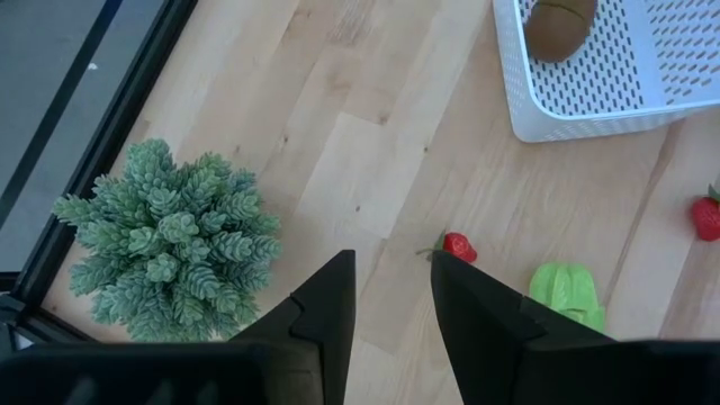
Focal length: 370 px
Which way would a fan aimed from the spiky plant at the strawberry at 453,242 push the air, left or right as seen by the camera? Answer: right
Swiping on a touchscreen showing this image from the strawberry at 453,242 straight over to the spiky plant, would the swipe go left or right? Answer: left
